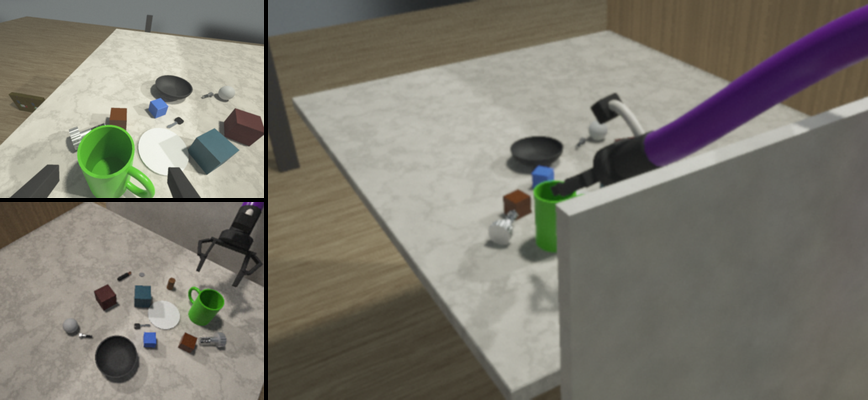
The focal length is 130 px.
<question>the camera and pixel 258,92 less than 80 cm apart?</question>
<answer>Yes.</answer>
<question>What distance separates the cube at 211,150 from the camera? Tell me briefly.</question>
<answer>The camera is 21.4 cm from the cube at 211,150.</answer>
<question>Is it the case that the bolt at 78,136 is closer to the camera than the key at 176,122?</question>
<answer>Yes.</answer>
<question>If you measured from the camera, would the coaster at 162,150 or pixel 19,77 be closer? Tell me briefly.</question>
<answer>The coaster at 162,150 is nearer the lens.</answer>
